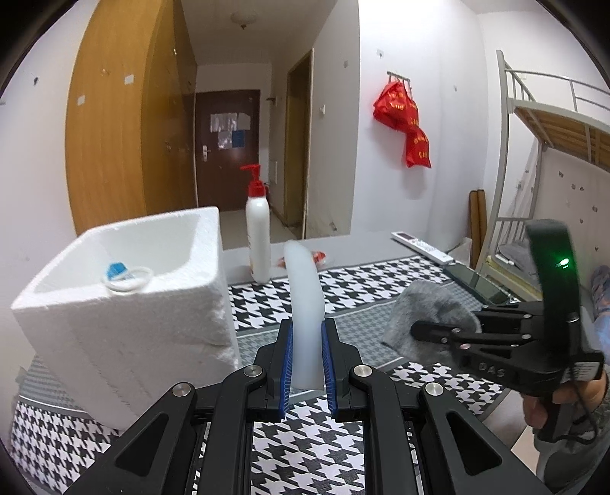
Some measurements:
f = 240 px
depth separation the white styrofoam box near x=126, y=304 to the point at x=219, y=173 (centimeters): 329.4
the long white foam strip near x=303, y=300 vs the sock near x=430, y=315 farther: sock
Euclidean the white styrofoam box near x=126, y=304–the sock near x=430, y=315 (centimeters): 23.4
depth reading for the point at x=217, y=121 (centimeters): 298.6
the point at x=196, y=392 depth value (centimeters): 6.7
